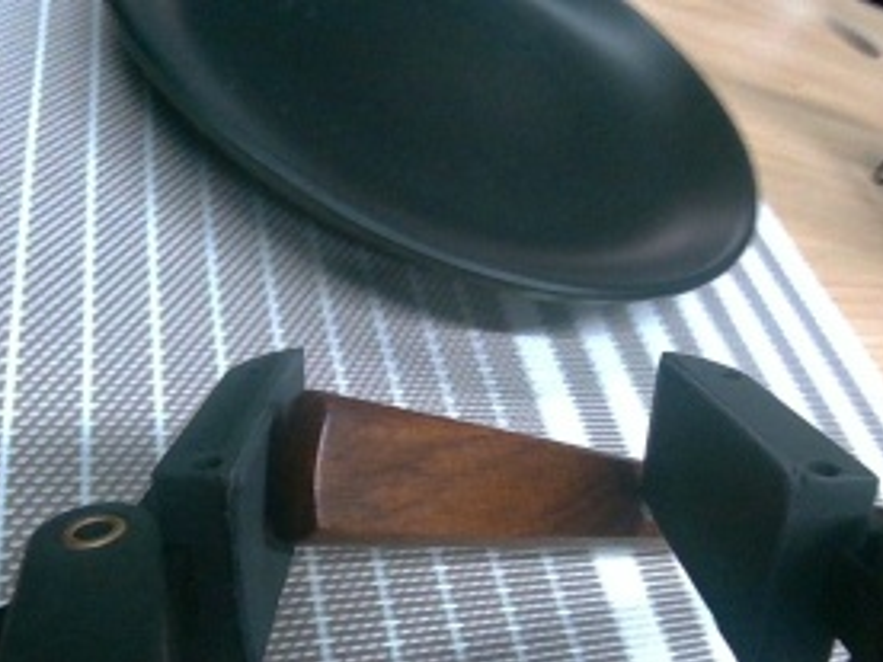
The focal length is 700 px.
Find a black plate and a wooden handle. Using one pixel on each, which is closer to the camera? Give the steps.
Black plate: pixel (497, 132), depth: about 22.4 cm
Wooden handle: pixel (363, 490), depth: about 9.3 cm
Depths: 9.3 < 22.4
Answer: wooden handle
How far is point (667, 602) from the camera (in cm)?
15.4
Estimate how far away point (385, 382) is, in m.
0.159
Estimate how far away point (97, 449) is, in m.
0.126
